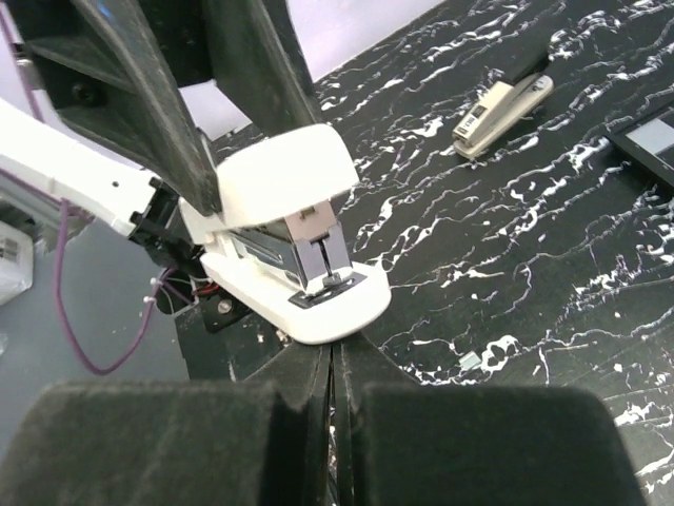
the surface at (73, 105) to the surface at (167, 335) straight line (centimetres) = 46.0
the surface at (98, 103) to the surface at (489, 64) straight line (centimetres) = 57.9
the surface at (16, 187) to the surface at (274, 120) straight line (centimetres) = 77.1
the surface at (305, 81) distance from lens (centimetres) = 11.5
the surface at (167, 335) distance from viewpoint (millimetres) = 548
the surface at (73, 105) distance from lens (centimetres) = 13.7
